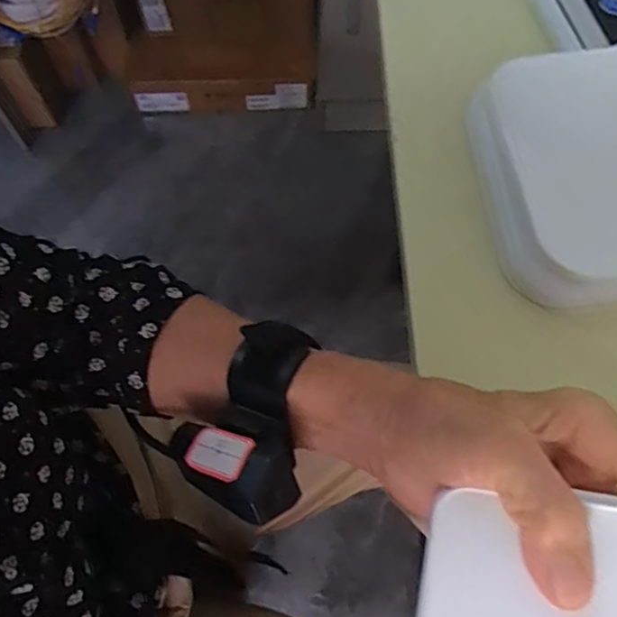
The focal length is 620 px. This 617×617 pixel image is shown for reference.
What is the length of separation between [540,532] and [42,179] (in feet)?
4.661

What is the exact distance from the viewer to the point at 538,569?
0.707ft

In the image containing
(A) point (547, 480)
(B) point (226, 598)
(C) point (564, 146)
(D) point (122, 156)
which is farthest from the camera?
(D) point (122, 156)

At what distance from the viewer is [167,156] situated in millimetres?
1293

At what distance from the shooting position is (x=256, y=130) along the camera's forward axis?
4.467 ft

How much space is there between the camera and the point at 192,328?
1.131 feet

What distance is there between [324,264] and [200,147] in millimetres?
378

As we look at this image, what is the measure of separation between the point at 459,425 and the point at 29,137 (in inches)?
52.29

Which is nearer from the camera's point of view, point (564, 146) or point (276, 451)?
point (276, 451)

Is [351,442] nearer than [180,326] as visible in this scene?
Yes

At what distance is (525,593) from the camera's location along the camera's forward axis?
0.764ft

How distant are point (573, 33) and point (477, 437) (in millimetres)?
283

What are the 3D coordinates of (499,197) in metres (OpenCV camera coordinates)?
(0.103, -0.061, 0.336)

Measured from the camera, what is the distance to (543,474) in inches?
8.63

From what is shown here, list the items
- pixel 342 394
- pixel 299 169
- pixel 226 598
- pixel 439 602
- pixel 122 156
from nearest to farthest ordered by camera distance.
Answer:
pixel 439 602 → pixel 342 394 → pixel 226 598 → pixel 299 169 → pixel 122 156

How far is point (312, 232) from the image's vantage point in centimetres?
117.4

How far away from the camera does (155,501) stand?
0.447 meters

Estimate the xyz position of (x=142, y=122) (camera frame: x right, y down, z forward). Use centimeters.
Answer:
(-36.7, -41.0, 134.9)

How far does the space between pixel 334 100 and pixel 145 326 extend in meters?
0.965

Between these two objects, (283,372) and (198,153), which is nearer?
(283,372)

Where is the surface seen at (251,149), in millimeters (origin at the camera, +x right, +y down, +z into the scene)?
(-113, -312, 1204)

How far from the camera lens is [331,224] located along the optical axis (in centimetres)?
117.1

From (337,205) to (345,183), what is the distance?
4.3cm
